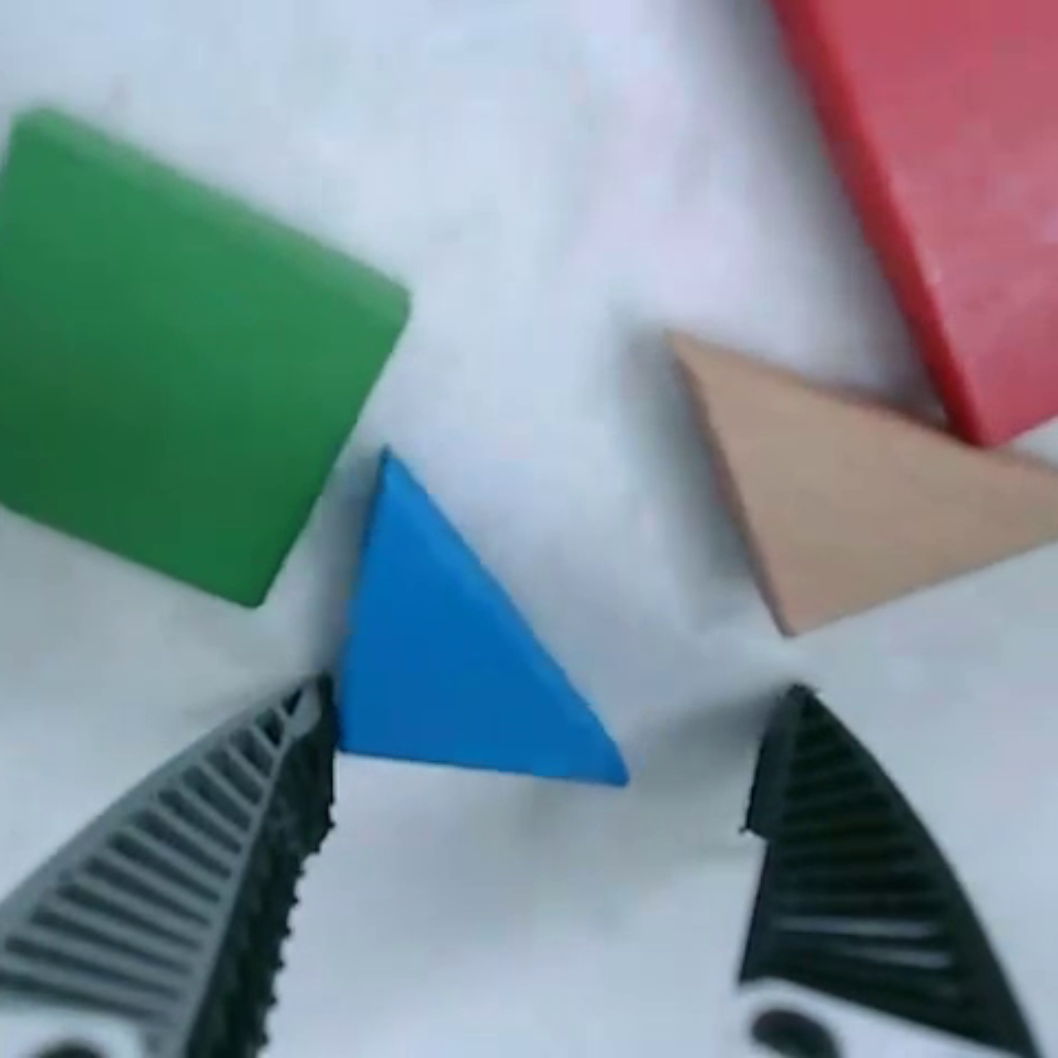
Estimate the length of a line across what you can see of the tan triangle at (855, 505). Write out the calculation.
Physical size ≈ 2.4 cm
Edges: (813, 629), (888, 410)
Apparent size = √((888 − 813)² + (629 − 410)²) = 231 px
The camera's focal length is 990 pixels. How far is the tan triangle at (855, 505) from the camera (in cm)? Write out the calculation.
Distance = focal length × physical size ÷ apparent size = 990 × 2.4 ÷ 231 = 10.3 cm
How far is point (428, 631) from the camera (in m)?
0.11
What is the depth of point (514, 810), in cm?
13.1
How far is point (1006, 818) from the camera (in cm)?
12.9
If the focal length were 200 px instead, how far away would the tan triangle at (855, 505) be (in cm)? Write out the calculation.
Distance = focal length × physical size ÷ apparent size = 200 × 2.4 ÷ 231 = 2.1 cm
